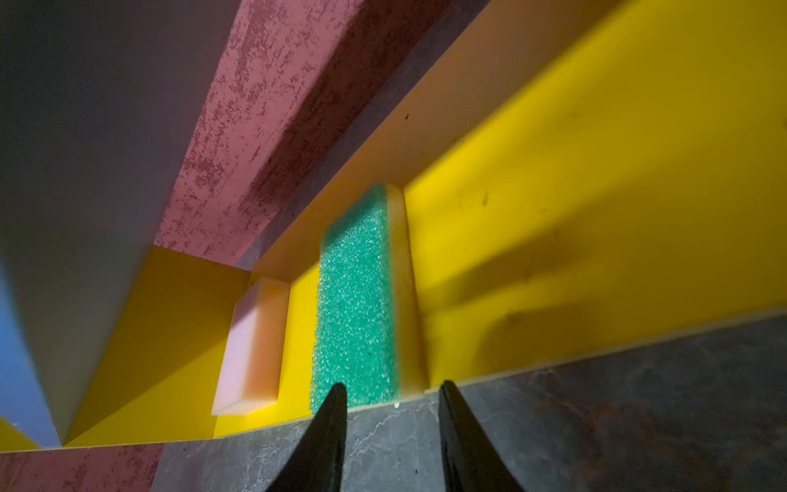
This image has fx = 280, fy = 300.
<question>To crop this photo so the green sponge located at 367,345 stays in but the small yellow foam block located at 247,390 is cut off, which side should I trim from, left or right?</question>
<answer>Left.</answer>
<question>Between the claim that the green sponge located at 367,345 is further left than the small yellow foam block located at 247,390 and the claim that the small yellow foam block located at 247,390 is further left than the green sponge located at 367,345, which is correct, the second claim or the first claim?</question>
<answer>The second claim.</answer>
